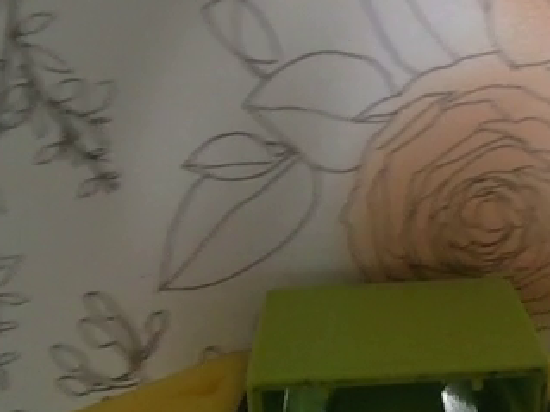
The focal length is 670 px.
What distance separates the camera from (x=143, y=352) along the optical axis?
98 millimetres

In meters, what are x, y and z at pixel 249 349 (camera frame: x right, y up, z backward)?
(-0.003, -0.020, -0.097)

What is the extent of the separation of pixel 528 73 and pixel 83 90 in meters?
0.055

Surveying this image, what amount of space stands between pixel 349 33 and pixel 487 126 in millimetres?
21

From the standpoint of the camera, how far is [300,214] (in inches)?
3.50

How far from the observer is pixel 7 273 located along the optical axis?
9.4 centimetres

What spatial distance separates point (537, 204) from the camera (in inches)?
3.41

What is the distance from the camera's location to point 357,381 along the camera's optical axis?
7.5 centimetres

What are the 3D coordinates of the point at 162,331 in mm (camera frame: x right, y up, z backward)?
(-15, -17, -96)

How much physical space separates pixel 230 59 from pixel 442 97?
2.7cm

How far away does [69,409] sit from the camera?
0.102 metres

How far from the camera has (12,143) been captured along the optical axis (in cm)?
8.7

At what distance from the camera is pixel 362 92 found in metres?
0.082

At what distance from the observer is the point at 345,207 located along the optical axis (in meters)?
0.088

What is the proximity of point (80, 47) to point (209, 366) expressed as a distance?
0.138 feet

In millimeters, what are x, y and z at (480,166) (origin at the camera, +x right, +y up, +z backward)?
(27, 5, -85)

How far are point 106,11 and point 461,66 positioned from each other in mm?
43
